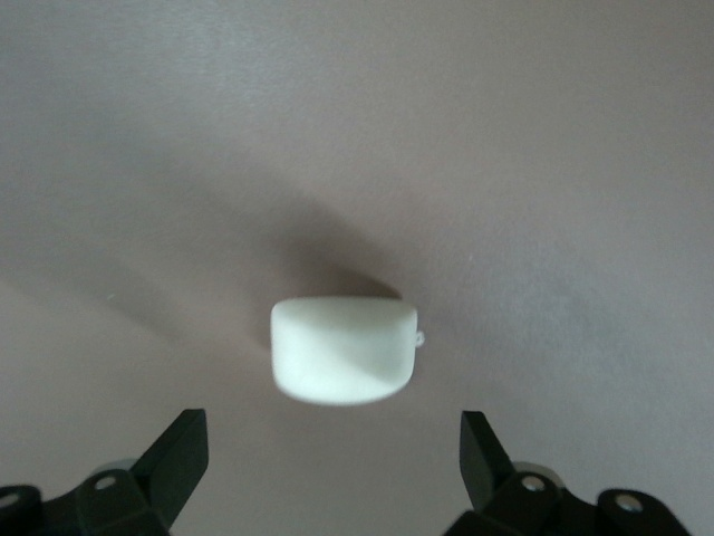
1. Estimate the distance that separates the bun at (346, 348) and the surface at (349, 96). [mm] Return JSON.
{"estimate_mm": 106}
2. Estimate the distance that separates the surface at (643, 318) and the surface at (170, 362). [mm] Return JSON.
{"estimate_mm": 234}
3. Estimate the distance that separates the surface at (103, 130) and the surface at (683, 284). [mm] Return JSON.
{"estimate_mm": 277}
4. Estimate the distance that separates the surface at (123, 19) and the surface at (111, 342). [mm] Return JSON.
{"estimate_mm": 141}
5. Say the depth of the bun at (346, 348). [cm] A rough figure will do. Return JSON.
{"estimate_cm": 17}
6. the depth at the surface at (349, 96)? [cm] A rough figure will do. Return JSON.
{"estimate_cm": 18}
